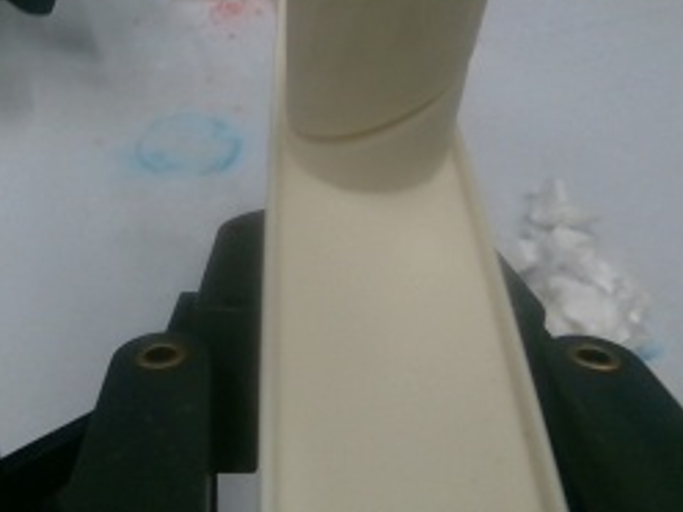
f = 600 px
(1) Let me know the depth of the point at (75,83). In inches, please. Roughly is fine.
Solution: 12 in
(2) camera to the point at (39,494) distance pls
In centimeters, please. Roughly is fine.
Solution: 7 cm
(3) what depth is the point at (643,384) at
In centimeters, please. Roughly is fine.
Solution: 7 cm
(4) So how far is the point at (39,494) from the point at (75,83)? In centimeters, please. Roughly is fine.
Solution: 28 cm
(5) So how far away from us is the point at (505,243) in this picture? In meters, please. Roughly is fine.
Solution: 0.26 m
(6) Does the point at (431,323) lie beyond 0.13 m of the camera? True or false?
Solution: false
